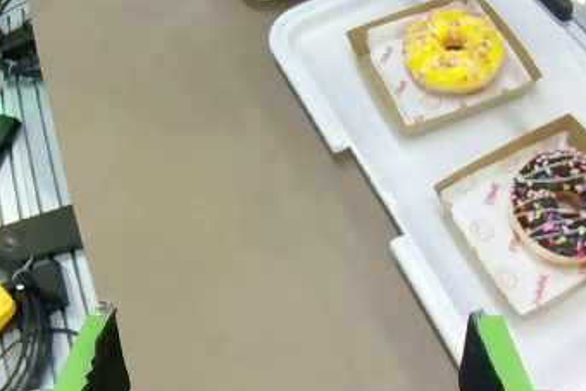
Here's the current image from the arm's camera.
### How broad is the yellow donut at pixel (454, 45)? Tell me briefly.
Looks like 91 millimeters.

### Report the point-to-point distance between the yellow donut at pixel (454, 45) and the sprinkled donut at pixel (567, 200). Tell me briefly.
roughly 192 millimeters

